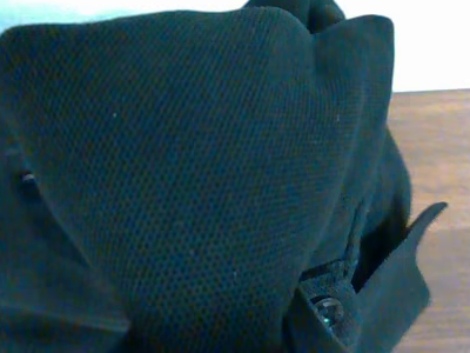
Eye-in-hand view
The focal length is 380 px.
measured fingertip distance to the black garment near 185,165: 0.04m
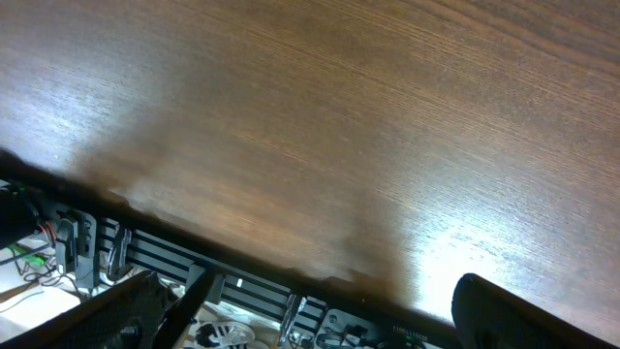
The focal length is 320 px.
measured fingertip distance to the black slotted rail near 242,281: 0.32m
